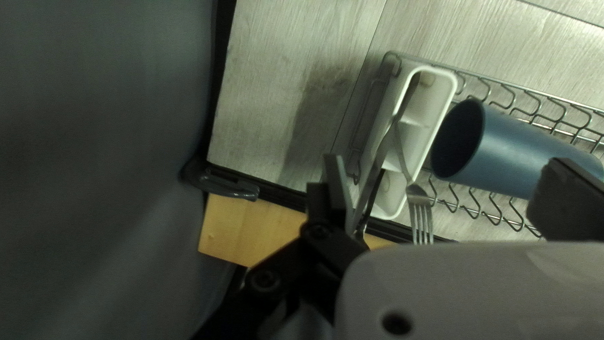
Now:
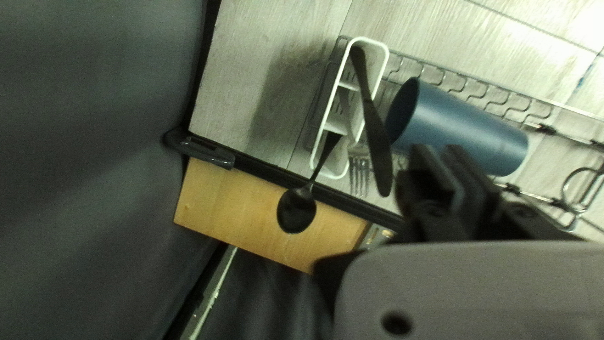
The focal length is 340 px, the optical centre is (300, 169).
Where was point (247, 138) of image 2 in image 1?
[270, 165]
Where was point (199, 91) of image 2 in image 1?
[216, 120]
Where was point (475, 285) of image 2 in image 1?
on the gripper
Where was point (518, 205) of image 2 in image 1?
on the gripper
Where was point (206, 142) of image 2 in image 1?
[227, 174]
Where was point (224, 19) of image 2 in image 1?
[238, 41]
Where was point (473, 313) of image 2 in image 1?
on the gripper
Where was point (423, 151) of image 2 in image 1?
on the gripper
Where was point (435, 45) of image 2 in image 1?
[481, 55]
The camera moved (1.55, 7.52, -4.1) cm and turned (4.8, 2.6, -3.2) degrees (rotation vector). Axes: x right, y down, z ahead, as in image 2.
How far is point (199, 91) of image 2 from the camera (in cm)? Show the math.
Match in image 1: (216, 120)
Lens distortion: small
With the camera's turn undone = (216, 120) rotated by (-4.8, -2.6, 3.2) degrees = (202, 143)
Disparity in y = 143 − 91 = 52 px
Pixels from centre = 143 − 169 = -26 px
Depth = (focal length × move down − pixels from centre × move ahead) ÷ disparity = (340 × 7.52 − (-26) × (-4.1)) ÷ 52 = (2556.8 − 106.6) ÷ 52 = 2450.2 ÷ 52 = 47.1 cm
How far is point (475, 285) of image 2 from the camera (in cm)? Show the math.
Match in image 1: it moves with the camera, so can't triangulate
Depth by eye ≈ 7.1 cm
